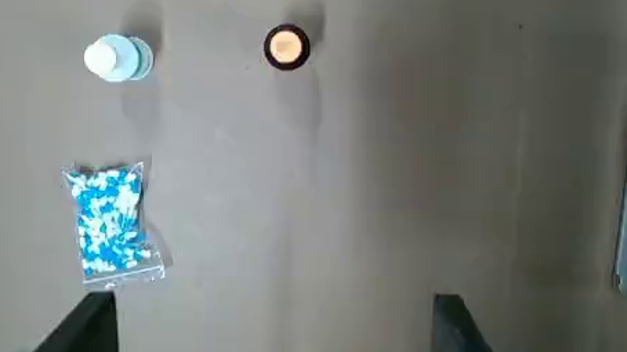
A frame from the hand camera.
Can you see if the white bottle at [118, 58] is left of the fingertips?
Answer:
Yes
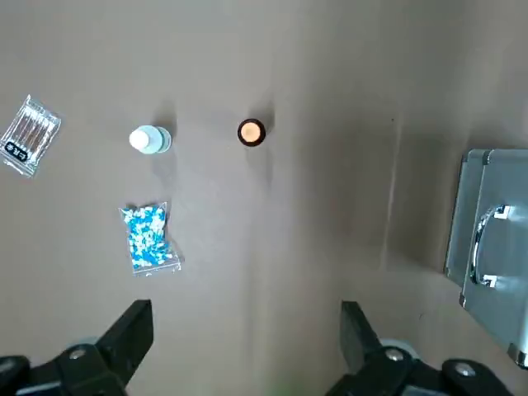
Can you see if the metal handle at [501, 210] is left of the fingertips?
Answer:
No
